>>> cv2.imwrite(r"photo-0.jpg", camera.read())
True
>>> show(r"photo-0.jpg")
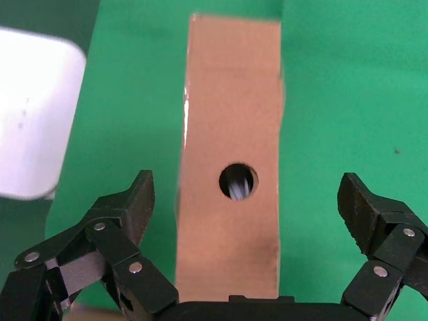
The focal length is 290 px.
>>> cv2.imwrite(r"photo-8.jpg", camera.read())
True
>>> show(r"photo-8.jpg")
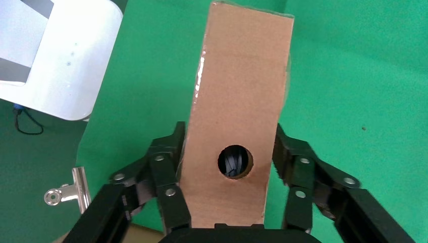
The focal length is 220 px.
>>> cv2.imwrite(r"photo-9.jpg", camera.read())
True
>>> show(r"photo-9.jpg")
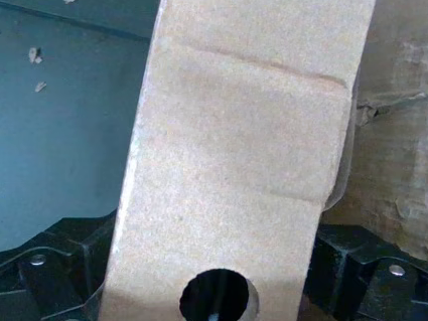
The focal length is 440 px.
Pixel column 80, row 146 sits twenty-five centimetres from the camera.
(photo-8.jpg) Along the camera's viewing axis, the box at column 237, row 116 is twelve centimetres out.
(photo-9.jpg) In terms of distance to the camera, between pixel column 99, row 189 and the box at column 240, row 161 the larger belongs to pixel column 99, row 189.
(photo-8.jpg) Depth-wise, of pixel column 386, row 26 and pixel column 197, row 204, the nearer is pixel column 197, row 204.
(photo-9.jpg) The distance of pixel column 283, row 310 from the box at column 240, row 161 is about four centimetres.
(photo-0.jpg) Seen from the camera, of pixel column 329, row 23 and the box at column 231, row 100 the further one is pixel column 329, row 23.
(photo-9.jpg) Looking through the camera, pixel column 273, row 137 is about twelve centimetres away.
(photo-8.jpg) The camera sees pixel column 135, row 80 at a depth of thirty-nine centimetres.
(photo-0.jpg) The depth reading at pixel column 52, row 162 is eighty-one centimetres.
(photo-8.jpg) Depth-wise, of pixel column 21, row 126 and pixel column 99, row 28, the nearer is pixel column 99, row 28.
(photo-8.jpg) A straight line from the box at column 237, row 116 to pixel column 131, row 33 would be thirty-five centimetres long.
